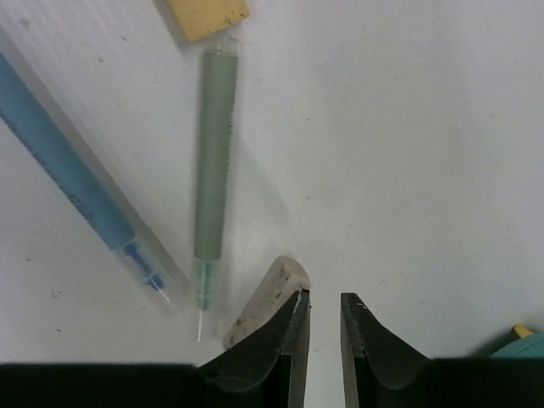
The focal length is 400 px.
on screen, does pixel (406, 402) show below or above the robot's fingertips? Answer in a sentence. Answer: In the picture, pixel (406, 402) is below the robot's fingertips.
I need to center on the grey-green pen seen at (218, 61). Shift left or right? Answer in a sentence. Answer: Aligning the TCP with the grey-green pen seen at (218, 61) requires a shift to the left.
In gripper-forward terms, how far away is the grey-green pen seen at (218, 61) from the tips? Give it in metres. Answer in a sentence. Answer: The approach depth from the fingertips to the grey-green pen seen at (218, 61) is about 0.054 metres.
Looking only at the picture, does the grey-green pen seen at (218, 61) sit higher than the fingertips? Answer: Yes.
